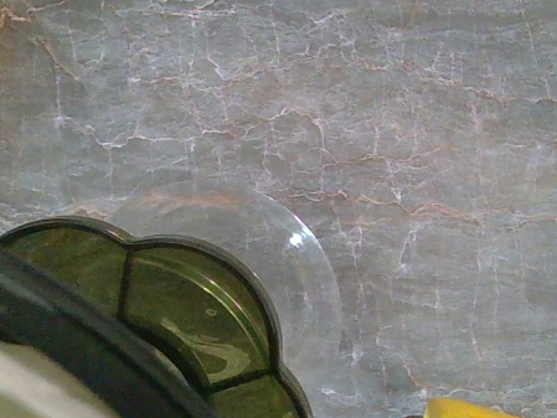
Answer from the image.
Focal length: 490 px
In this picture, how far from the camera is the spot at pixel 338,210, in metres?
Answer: 0.219
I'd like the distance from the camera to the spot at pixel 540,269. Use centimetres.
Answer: 21.3
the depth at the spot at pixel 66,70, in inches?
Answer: 8.9
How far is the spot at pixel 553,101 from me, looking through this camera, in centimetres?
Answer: 21.2
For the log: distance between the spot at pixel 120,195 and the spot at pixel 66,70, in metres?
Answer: 0.062
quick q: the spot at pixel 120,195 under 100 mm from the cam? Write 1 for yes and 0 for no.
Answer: 0
